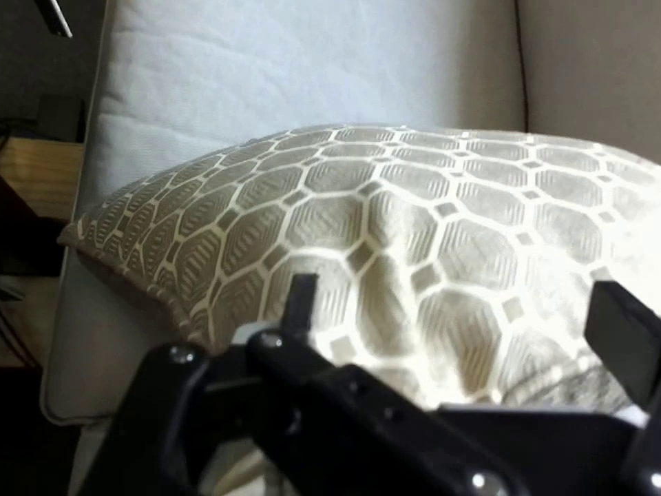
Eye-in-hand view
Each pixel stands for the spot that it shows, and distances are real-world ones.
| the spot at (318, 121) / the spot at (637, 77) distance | 39.9 cm |
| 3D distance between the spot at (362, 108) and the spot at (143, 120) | 28.3 cm |
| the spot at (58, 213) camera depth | 85.2 cm |
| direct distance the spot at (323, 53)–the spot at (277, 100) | 10.3 cm |
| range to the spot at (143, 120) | 60.4 cm |
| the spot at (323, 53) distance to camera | 69.7 cm |
